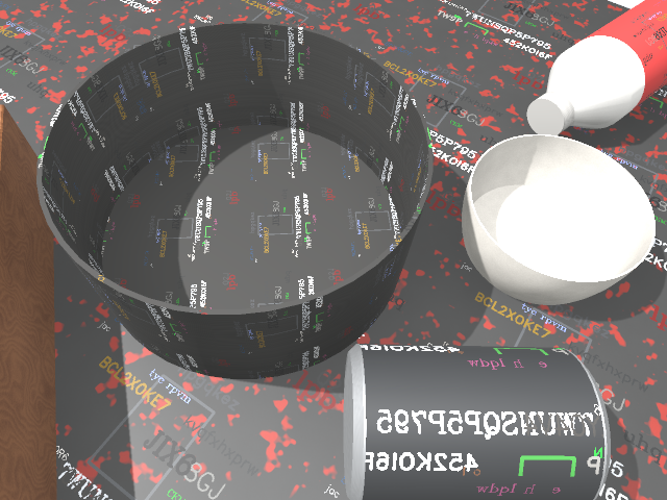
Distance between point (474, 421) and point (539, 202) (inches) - 8.1 inches
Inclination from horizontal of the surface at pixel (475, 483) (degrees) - 54°
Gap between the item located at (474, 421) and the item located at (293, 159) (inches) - 0.5 inches
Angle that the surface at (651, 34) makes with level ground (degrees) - 13°
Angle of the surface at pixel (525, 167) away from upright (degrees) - 12°
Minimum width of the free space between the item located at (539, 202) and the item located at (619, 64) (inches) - 0.9 inches
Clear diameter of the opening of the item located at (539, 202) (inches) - 4.3 inches
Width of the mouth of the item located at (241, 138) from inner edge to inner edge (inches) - 7.8 inches
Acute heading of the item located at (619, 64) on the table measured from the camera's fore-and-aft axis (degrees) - 46°
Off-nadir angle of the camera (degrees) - 32°
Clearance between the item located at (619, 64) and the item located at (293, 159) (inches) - 4.5 inches
